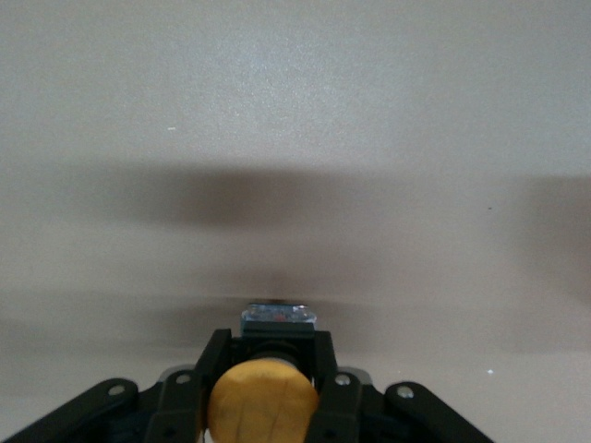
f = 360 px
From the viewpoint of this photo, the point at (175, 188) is eighteen centimetres away.
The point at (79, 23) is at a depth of sixteen centimetres.
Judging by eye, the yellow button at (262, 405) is twelve centimetres from the camera.
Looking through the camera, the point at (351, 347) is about twenty-one centimetres away.
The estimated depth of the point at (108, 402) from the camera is ten centimetres.
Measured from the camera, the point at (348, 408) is ten centimetres away.
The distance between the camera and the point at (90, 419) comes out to ten centimetres.
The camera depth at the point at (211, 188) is nineteen centimetres.
